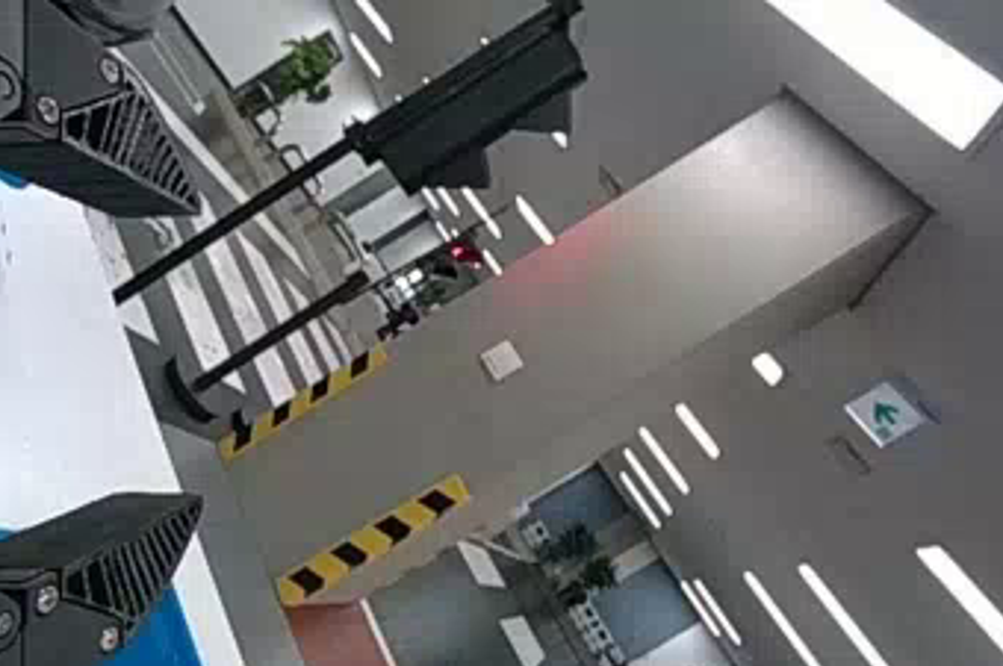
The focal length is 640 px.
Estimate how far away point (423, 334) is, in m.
2.592
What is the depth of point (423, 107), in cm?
207.6
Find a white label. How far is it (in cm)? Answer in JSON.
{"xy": [880, 411], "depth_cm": 287.2}
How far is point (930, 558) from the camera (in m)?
3.525
